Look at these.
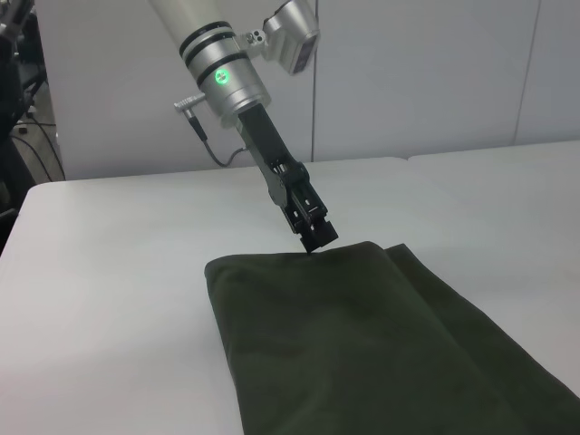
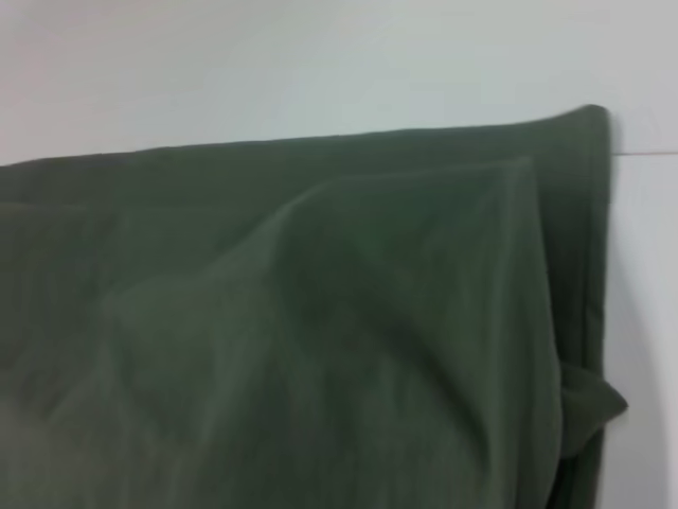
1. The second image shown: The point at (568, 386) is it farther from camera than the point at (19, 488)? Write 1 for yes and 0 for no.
0
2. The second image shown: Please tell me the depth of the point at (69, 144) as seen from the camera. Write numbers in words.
Forty-nine centimetres.
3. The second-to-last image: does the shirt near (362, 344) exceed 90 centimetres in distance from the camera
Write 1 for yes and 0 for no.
0
